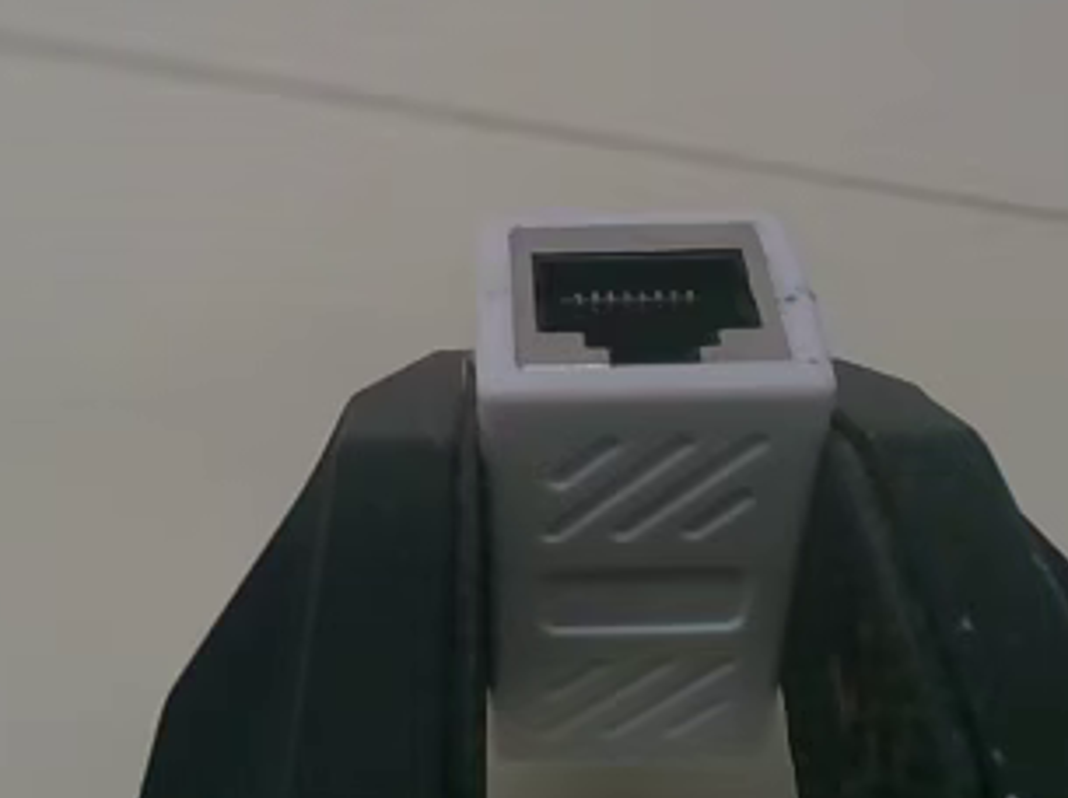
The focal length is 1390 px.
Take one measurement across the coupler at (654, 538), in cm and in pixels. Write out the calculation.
Physical size ≈ 3.6 cm
Opposite edges: (654, 222), (654, 757)
Apparent size = 757 - 222 = 535 px
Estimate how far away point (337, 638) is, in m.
0.064
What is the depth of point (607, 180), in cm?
19.0
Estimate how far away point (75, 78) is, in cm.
21.0
